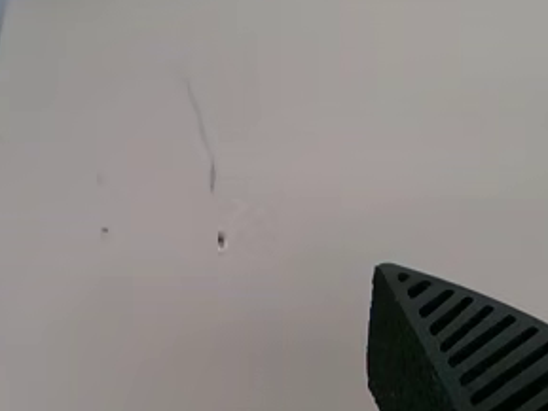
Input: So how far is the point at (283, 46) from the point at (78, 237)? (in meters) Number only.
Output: 0.18
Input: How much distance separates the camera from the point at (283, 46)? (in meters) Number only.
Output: 0.46
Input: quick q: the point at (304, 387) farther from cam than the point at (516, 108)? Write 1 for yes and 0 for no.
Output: 0
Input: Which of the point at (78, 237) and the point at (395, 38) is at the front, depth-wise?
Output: point at (78, 237)
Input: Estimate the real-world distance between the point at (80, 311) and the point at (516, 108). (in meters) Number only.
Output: 0.26
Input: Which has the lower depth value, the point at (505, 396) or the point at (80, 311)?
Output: point at (505, 396)
